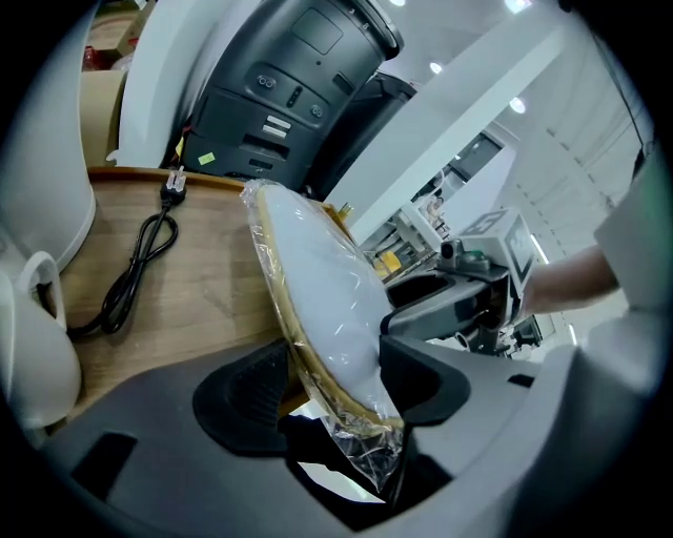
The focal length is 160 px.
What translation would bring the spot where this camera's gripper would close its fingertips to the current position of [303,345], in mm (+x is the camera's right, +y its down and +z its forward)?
(-28, -5, -20)

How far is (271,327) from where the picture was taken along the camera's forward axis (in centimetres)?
15.1

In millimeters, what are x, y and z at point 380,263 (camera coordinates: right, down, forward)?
(435, -21, 1516)

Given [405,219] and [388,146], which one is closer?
[388,146]

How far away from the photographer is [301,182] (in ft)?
2.55

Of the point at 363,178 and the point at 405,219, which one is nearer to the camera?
the point at 363,178

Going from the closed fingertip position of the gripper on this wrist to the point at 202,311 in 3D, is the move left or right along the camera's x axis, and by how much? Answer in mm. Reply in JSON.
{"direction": "left", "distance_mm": 128}

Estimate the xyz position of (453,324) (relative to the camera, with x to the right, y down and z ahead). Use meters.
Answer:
(0.093, 0.047, 0.104)

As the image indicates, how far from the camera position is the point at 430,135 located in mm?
427

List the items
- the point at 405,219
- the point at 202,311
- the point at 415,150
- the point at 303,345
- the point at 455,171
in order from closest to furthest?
the point at 303,345 → the point at 202,311 → the point at 415,150 → the point at 405,219 → the point at 455,171

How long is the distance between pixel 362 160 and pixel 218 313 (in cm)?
76.1

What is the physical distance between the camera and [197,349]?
9.7 cm

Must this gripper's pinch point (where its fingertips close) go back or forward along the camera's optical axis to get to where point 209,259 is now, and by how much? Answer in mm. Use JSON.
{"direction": "forward", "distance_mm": 32}

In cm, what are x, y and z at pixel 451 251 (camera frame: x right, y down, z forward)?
(13.7, -1.6, 16.2)

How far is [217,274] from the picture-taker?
0.461 feet

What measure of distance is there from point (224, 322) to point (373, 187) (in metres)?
0.67

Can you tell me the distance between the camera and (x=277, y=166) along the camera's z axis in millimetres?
607

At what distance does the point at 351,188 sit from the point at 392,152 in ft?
0.77

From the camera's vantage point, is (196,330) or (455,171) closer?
(196,330)

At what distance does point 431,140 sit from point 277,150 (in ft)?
1.99

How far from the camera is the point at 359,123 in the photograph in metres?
0.74

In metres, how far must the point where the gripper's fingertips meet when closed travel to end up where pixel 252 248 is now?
0.15

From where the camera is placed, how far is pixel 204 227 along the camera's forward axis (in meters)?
0.15

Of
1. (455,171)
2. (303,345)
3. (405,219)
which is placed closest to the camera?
(303,345)

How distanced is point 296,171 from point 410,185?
534 mm

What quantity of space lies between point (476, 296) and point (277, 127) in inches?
28.76

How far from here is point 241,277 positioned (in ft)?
0.51
